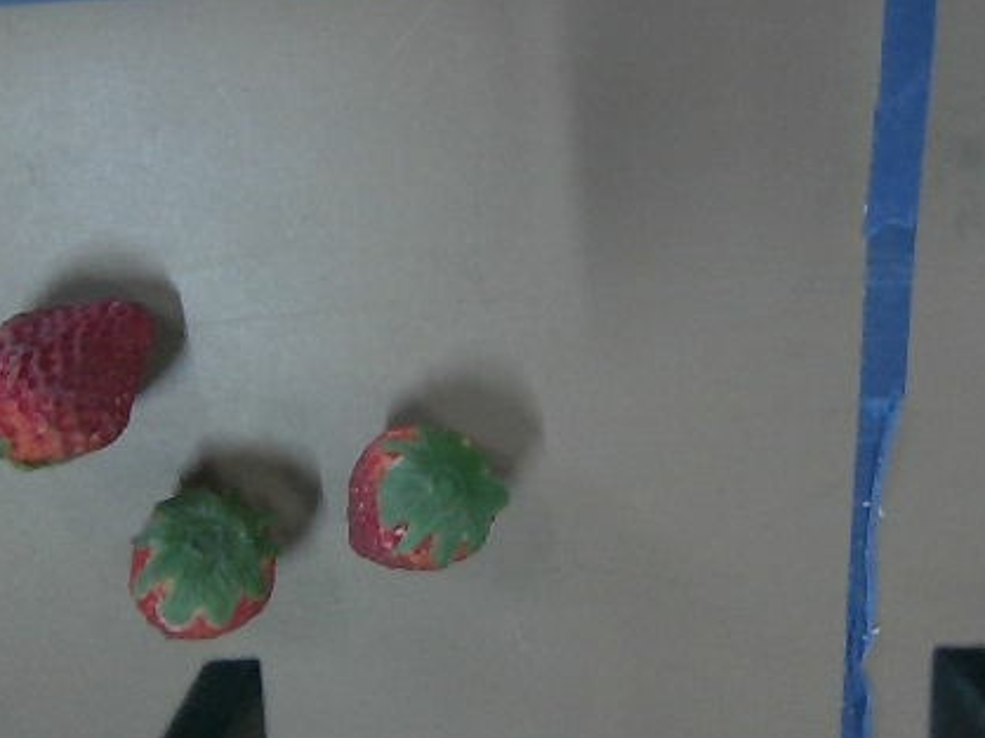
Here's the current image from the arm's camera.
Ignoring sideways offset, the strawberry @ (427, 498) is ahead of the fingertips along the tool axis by 0.055 m.
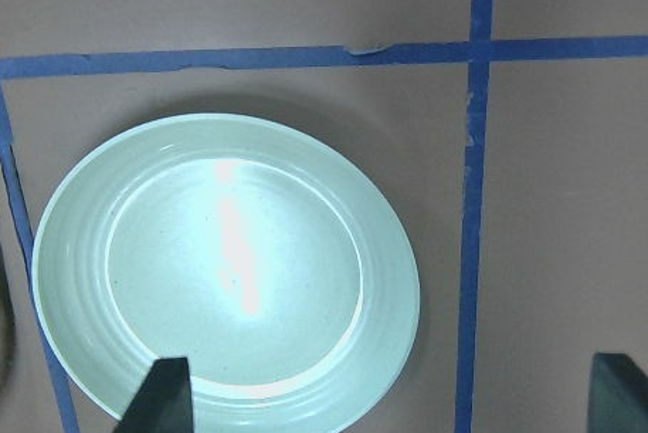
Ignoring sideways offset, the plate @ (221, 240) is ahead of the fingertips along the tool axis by 0.185 m.
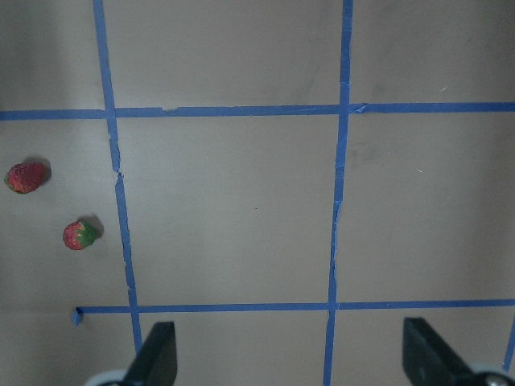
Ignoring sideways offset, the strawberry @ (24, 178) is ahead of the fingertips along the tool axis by 0.224 m.
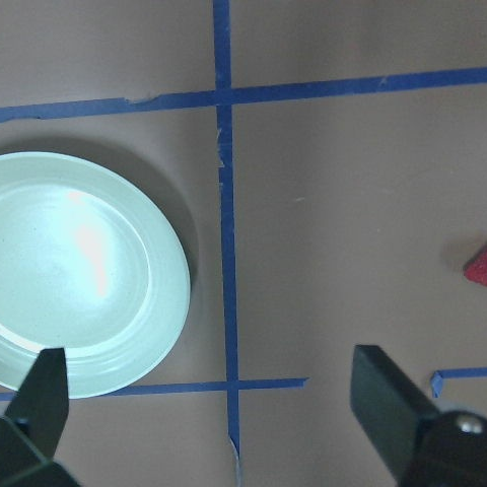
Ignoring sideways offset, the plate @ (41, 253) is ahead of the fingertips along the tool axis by 0.185 m.
